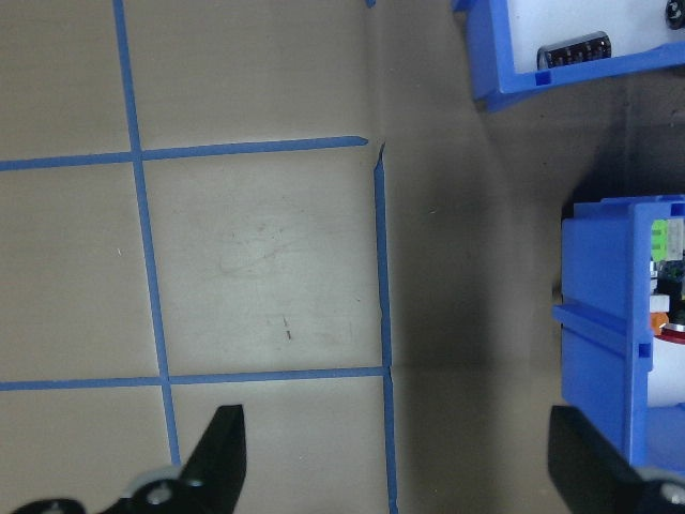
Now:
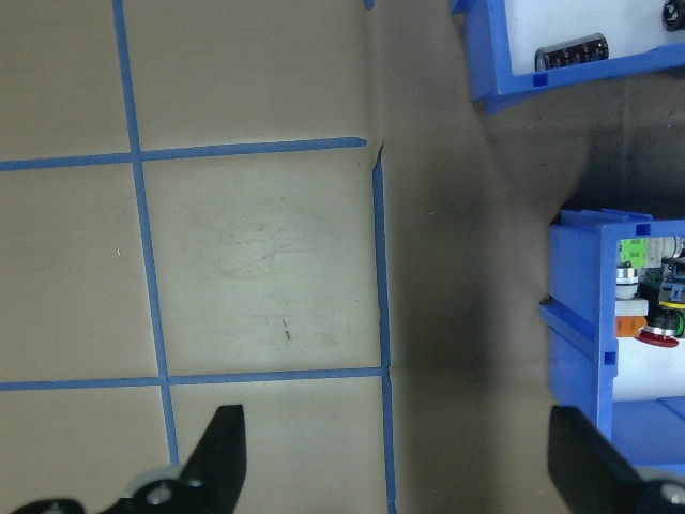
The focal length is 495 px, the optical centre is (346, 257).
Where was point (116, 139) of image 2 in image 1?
[116, 138]
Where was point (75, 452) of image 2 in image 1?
[76, 452]
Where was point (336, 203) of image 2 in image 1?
[337, 203]
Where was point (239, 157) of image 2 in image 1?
[240, 157]
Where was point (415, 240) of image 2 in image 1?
[417, 239]
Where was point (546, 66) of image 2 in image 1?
[548, 65]
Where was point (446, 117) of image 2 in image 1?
[448, 116]
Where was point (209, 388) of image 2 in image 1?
[210, 387]
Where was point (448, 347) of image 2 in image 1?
[450, 347]
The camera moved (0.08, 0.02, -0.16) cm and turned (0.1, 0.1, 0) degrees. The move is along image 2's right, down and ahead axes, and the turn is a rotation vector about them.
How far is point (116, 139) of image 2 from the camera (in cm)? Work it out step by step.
Same point in image 1: (116, 138)
Lens distortion: small
Corrected for the turn = (116, 138) rotated by (-0.1, -0.1, 0) degrees = (115, 139)
Shift in x = 115 - 116 = -1 px, too small to triangulate
Depth by eye ≈ 50.0 cm
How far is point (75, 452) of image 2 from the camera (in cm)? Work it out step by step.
Same point in image 1: (76, 452)
Lens distortion: small
Corrected for the turn = (76, 452) rotated by (-0.1, -0.1, 0) degrees = (75, 453)
Shift in y = 453 - 452 = 1 px, too small to triangulate
Depth by eye ≈ 56.1 cm
